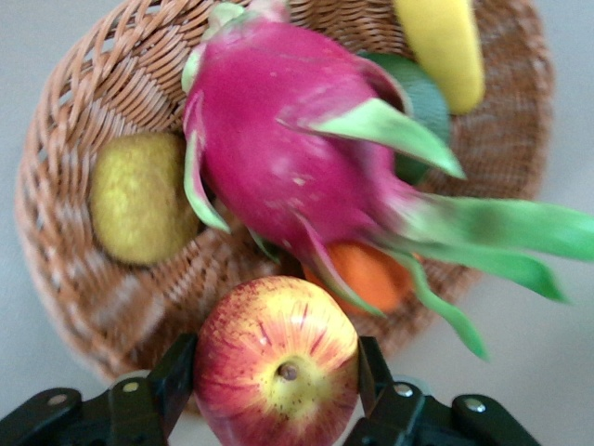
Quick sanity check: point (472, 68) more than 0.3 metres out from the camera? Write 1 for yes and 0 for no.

0

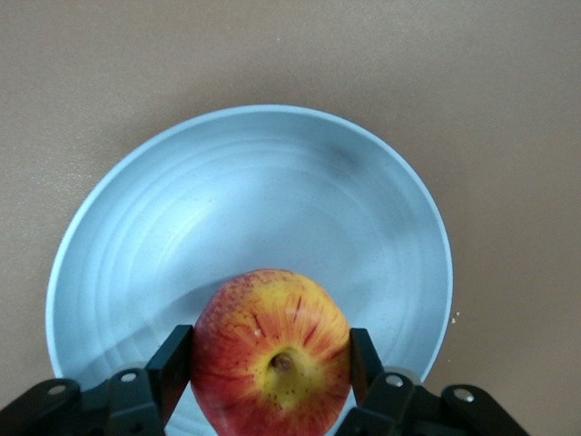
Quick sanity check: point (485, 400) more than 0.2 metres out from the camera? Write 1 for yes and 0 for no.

0

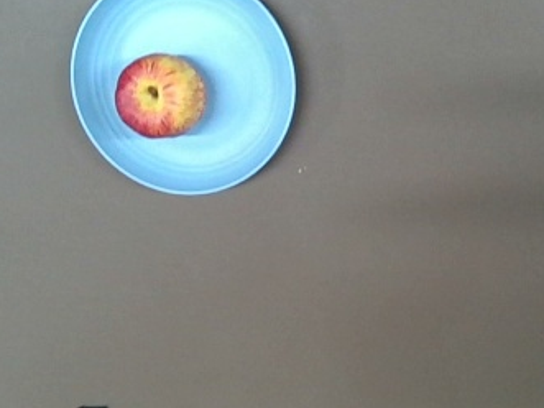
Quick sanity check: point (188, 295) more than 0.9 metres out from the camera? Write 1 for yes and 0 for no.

0

